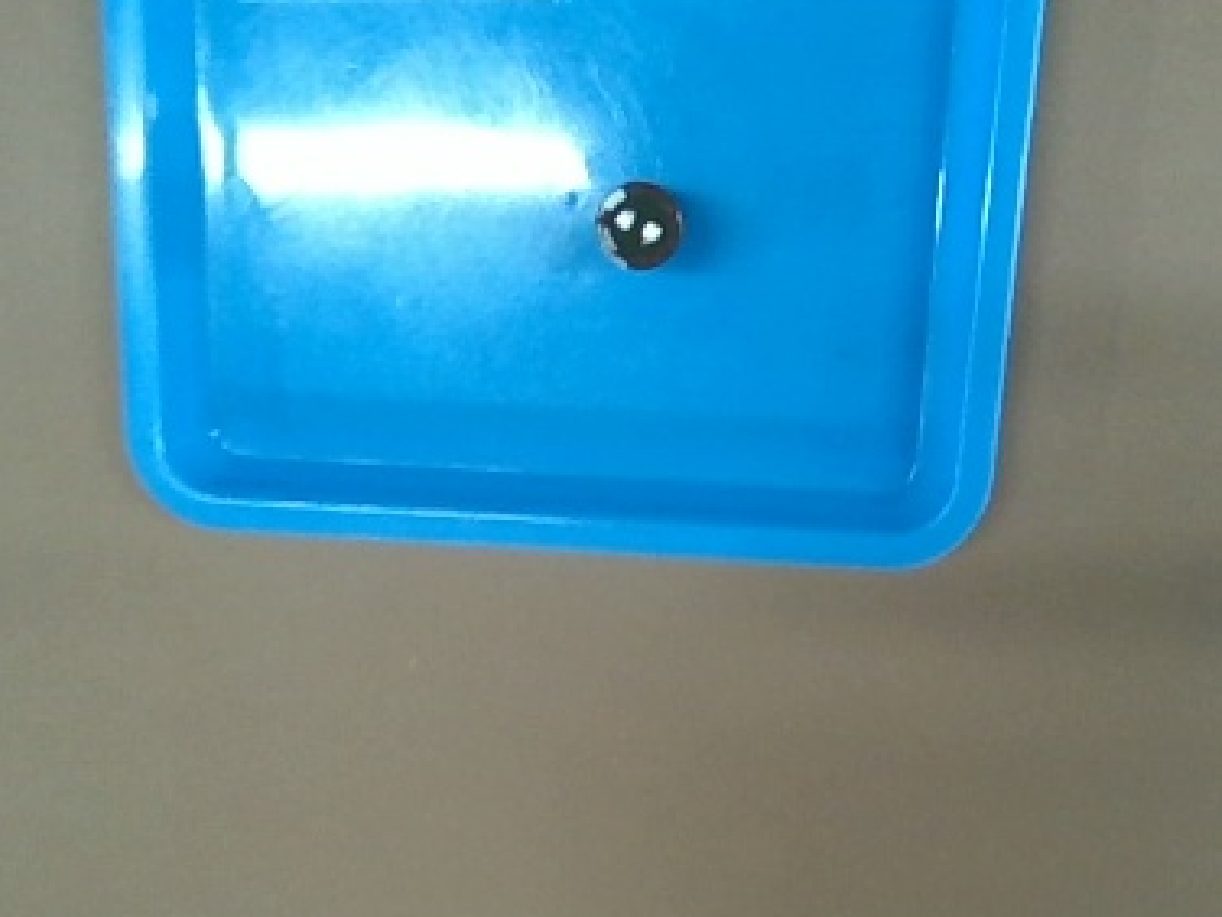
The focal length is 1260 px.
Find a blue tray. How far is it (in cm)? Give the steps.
Pixel: (414, 24)
Edge pixels: (113, 156), (1019, 194)
Size in the image = √((1019 − 113)² + (194 − 156)²) = 907 px
Physical size ≈ 33.0 cm
Depth = focal length × physical size ÷ size in the image = 1260 × 33.0 ÷ 907 = 45.8 cm
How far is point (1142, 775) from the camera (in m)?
0.532
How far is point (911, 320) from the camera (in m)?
0.488
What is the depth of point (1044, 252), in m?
0.480
